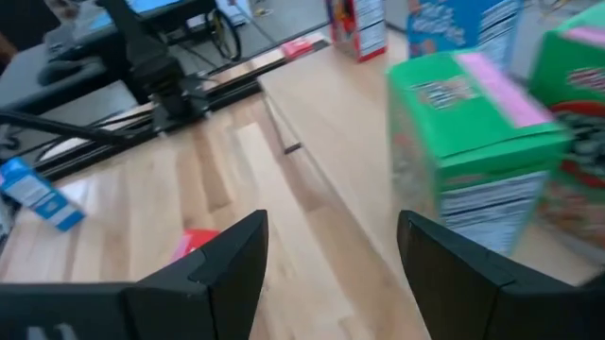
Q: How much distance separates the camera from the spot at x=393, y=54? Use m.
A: 0.391 m.
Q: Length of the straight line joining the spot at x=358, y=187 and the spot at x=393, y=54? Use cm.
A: 22.2 cm.
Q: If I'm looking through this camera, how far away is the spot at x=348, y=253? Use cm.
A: 38.1 cm.
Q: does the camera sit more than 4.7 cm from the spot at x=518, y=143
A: Yep.
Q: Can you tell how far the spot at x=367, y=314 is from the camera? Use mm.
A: 327 mm.
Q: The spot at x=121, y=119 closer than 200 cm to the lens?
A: Yep.
